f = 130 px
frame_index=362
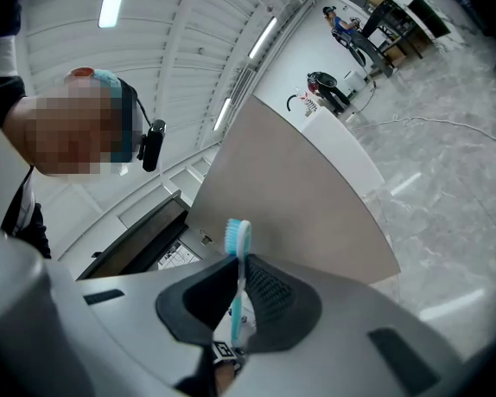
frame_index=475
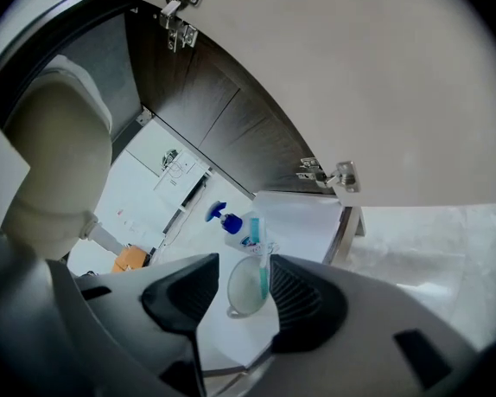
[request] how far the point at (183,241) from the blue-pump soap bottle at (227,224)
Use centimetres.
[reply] 181.6 cm.
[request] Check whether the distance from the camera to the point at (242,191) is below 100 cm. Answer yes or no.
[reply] Yes.
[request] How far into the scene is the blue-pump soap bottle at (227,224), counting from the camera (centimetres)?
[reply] 20.6 cm.
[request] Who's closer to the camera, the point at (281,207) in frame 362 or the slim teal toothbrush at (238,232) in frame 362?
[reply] The slim teal toothbrush at (238,232) in frame 362.
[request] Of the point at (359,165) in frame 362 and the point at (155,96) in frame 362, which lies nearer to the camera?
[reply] The point at (359,165) in frame 362.
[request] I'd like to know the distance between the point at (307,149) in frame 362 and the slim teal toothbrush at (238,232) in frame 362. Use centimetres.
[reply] 12.0 cm.
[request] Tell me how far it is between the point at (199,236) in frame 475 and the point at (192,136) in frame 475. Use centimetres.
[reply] 121.6 cm.
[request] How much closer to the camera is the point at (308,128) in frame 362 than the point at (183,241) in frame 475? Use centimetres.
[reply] 109.6 cm.
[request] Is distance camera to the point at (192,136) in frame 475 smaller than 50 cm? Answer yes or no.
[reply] Yes.
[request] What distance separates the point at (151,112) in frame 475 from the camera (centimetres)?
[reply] 35.0 cm.
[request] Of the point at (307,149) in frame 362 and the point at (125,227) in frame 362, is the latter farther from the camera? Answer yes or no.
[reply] Yes.
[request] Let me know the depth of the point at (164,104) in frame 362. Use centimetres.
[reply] 210.7 cm.
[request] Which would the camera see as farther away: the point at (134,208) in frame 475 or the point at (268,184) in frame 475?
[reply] The point at (134,208) in frame 475.
